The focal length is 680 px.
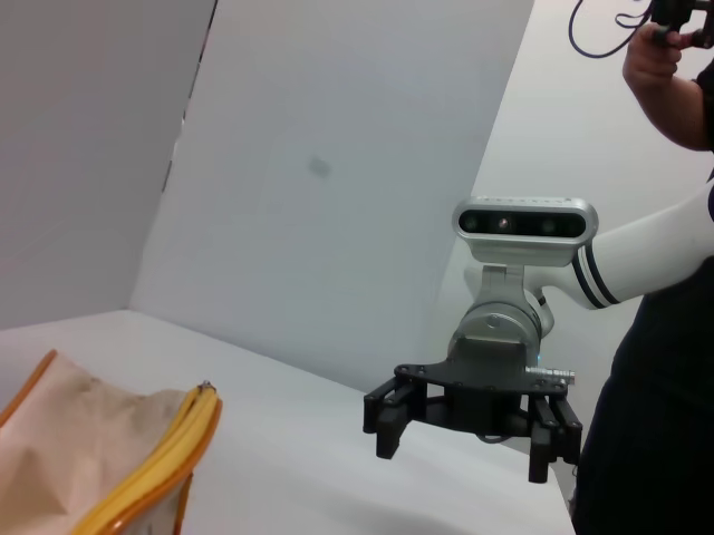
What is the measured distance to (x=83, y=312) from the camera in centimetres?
83.9

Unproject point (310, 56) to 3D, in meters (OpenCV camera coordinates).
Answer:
(-0.051, -0.285, 0.906)

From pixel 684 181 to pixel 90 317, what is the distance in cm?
122.0

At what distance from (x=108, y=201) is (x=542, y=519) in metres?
0.595

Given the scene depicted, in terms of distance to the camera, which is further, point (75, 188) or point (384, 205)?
point (384, 205)

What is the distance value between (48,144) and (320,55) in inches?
14.88

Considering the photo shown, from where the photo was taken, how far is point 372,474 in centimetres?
61.7

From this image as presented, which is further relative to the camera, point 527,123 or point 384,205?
point 527,123

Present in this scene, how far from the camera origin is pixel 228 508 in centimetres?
47.5

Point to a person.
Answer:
(669, 55)

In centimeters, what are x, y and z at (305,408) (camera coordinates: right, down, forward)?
(-4.8, 15.1, 74.2)

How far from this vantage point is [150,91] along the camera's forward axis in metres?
0.839

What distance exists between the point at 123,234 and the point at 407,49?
1.438 feet

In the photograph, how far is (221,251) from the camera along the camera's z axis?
93.0 centimetres

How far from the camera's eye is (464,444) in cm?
80.3

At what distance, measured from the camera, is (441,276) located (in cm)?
88.3

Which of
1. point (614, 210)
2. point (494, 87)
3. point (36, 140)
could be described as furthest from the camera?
point (614, 210)

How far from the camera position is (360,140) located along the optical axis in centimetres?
89.4
